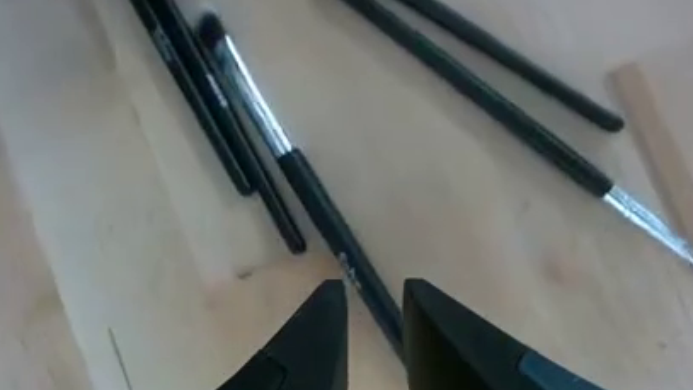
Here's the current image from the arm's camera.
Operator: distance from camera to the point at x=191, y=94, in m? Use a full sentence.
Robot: The point at x=191, y=94 is at a depth of 0.169 metres.
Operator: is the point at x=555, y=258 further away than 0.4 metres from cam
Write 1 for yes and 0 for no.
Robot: 0
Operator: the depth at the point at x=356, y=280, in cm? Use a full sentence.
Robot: The point at x=356, y=280 is at a depth of 16.0 centimetres.
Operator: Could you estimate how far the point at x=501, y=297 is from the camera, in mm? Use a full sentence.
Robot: The point at x=501, y=297 sits 157 millimetres from the camera.
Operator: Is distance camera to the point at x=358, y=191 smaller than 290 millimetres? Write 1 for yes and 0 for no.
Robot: 1
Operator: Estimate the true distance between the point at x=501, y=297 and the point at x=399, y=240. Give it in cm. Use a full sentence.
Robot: The point at x=399, y=240 lies at a distance from the point at x=501, y=297 of about 3.3 centimetres.
